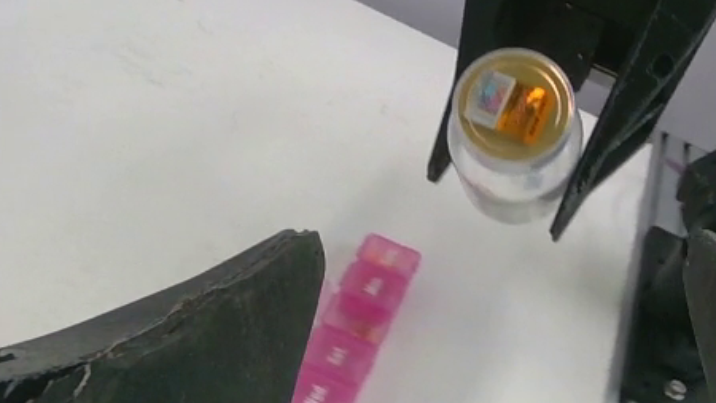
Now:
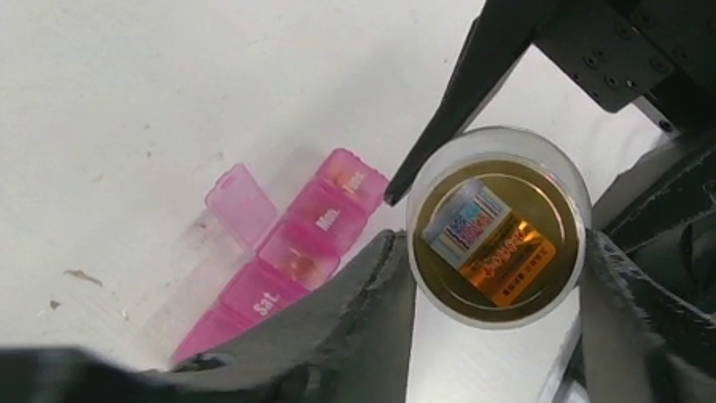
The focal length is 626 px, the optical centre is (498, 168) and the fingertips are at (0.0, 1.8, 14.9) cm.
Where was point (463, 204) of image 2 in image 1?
[485, 86]
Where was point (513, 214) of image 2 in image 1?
[519, 81]
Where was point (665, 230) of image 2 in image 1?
[634, 115]
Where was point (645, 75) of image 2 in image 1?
[587, 41]
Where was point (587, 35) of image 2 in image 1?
[544, 33]
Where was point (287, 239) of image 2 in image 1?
[343, 306]
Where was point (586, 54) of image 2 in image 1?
[548, 46]
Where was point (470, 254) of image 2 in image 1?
[499, 115]
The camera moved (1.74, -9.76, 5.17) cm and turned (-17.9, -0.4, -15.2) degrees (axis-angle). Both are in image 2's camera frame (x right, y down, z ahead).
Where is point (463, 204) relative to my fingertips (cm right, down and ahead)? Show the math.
In image 1: (485, 86)
Lens distortion: small
Corrected for the turn = (485, 86) rotated by (17.9, 0.4, 15.2) degrees = (540, -126)
Shift in y = -126 - 204 = -330 px
Pixels from centre = -126 - 168 = -294 px
Depth = (focal length × move down - pixels from centre × move ahead) / shift = (626 × (-9.76) - (-294) × 5.17) / (-330) = (-6109.76 - (-1519.98)) / (-330) = -4589.78 / (-330) = 13.9 cm
Right of the camera = (x - centre x) × depth / focal length = (463 - 498) × 13.9 / 626 = -0.8 cm
Down from the camera = (y - centre y) × depth / focal length = (204 - 168) × 13.9 / 626 = 0.8 cm
From the fingertips = (right, down, depth) - fingertips = (-0.8, 0.8, 13.9) - (0.0, 1.8, 14.9) = (-0.8, -1.0, -1.0) cm
Between the fingers? maybe
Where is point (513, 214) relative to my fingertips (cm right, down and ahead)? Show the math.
In image 1: (519, 81)
Lens distortion: small
Corrected for the turn = (519, 81) rotated by (17.9, 0.4, 15.2) degrees = (578, -122)
Shift in y = -122 - 214 = -336 px
Pixels from centre = -122 - 168 = -290 px
Depth = (focal length × move down - pixels from centre × move ahead) / shift = (626 × (-9.76) - (-290) × 5.17) / (-336) = (-6109.76 - (-1499.3)) / (-336) = -4610.46 / (-336) = 13.7 cm
Right of the camera = (x - centre x) × depth / focal length = (513 - 498) × 13.7 / 626 = 0.3 cm
Down from the camera = (y - centre y) × depth / focal length = (214 - 168) × 13.7 / 626 = 1.0 cm
From the fingertips = (right, down, depth) - fingertips = (0.3, 1.0, 13.7) - (0.0, 1.8, 14.9) = (0.3, -0.8, -1.2) cm
Between the fingers? maybe
